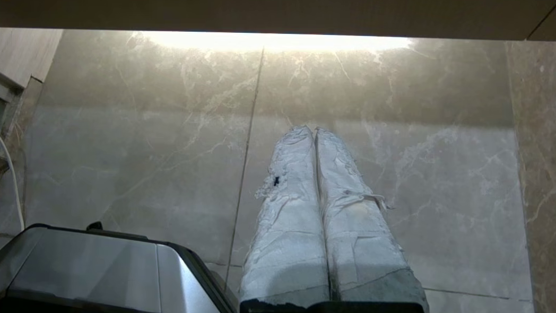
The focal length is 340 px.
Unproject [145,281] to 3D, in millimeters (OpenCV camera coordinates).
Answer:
(-177, 166, 455)

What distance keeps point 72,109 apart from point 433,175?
0.85m

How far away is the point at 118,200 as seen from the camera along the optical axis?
2.497ft

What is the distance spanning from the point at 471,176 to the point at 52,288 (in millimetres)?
758

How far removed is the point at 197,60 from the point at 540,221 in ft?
2.65

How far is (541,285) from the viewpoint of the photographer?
0.57 m

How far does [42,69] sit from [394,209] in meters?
0.89

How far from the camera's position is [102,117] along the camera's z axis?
2.698 feet

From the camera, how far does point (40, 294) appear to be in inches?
18.60

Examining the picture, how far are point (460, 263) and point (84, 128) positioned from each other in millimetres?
870

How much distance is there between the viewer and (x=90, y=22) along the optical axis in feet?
2.08

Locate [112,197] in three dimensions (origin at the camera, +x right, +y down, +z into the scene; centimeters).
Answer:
(-36.8, 9.1, 76.3)

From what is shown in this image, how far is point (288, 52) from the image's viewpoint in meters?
0.86

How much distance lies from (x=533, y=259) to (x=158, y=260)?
638 mm

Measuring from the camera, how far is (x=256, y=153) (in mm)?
776

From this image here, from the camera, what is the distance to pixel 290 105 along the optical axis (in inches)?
31.82

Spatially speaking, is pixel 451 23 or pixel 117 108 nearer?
pixel 451 23

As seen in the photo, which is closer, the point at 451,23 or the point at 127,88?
the point at 451,23

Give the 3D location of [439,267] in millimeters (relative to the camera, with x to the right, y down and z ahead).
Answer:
(304, 210, 635)

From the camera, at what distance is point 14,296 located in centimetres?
48.2
